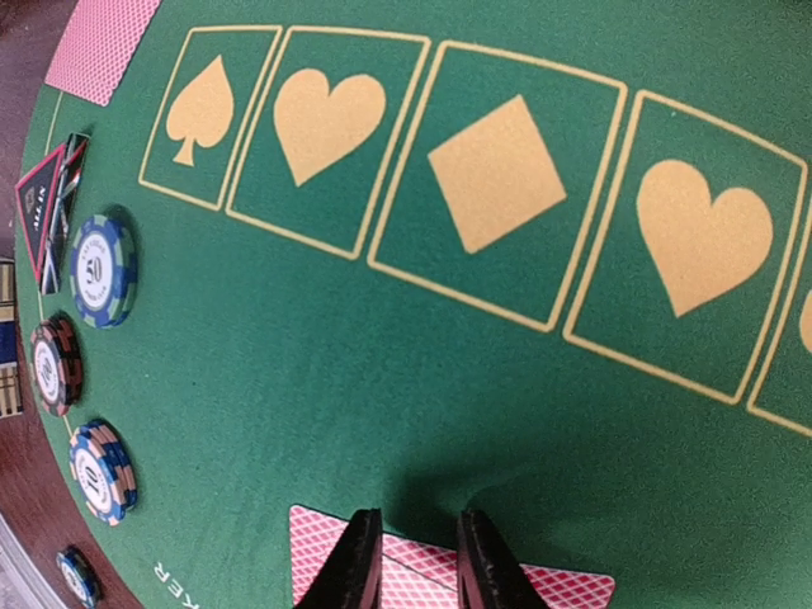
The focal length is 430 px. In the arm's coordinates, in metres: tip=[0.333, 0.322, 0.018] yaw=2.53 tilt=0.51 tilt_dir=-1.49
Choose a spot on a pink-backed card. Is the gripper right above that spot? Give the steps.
Pink-backed card: at (419, 570)
Where the gripper would land: (424, 524)
Gap right in the picture ≈ -0.001 m
Gap up in the picture ≈ -0.016 m
Picture right, in the arm's axes = (cos(yaw), sin(yaw)) = (cos(2.53), sin(2.53)) = (-0.819, 0.574)
Picture up, in the arm's axes = (-sin(yaw), cos(yaw)) = (-0.574, -0.819)
Move = gap right × picture right + gap up × picture up = -0.001 × (-0.819, 0.574) + (-0.016) × (-0.574, -0.819) = (0.010, 0.013) m
Target = tip + move = (0.333, 0.322) + (0.010, 0.013) = (0.343, 0.335) m
Distance to move = √(0.010² + 0.013²) = 0.016 m
Lined up (within 0.02 m)? 0.016 < 0.02, so yes
